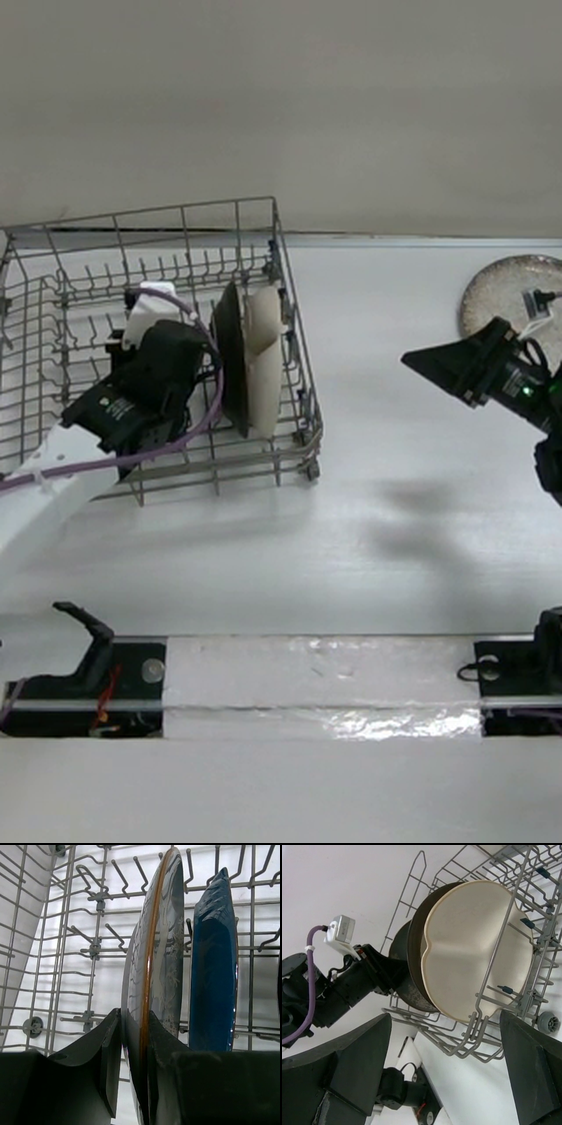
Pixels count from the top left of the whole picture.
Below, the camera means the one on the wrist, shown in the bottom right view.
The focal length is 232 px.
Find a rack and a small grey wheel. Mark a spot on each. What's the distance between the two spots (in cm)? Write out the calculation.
Rack: at (458, 1046), depth ≈ 29.1 cm
Small grey wheel: at (547, 1021), depth ≈ 34.2 cm
Difference across the image ≈ 13.6 cm
Depth difference = 34.2 - 29.1 = 5.1 cm
Total distance = √(difference across the image² + depth difference²) = √(13.6² + 5.1²) = 14.5 cm
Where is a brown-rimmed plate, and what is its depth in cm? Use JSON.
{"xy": [416, 938], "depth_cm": 33.7}
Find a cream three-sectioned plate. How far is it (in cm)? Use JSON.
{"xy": [470, 944], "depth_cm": 33.3}
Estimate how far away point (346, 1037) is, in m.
0.101
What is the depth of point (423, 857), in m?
0.747
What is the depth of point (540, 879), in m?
0.488
